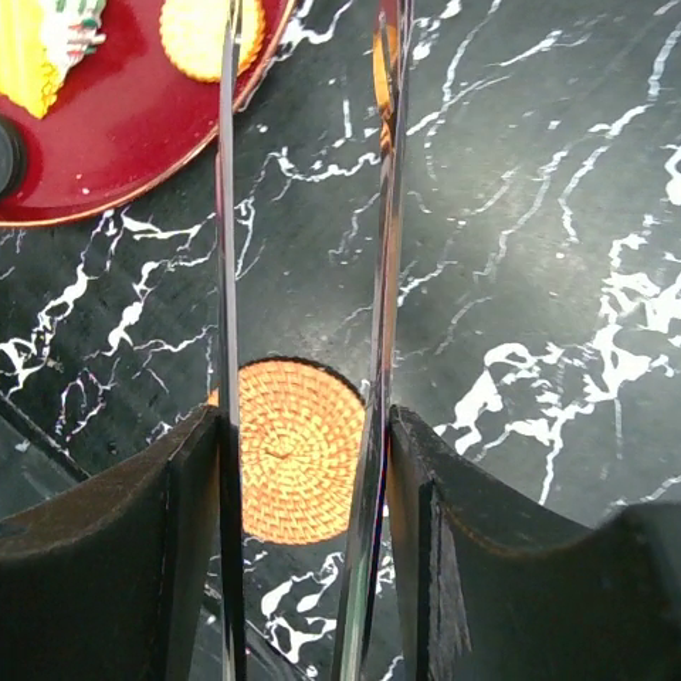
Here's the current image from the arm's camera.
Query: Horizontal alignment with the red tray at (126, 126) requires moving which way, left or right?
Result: left
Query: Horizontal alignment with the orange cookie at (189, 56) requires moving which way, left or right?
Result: left
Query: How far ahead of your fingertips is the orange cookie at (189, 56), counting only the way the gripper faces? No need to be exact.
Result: around 8 inches
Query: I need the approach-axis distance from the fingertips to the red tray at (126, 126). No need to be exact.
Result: around 8 inches
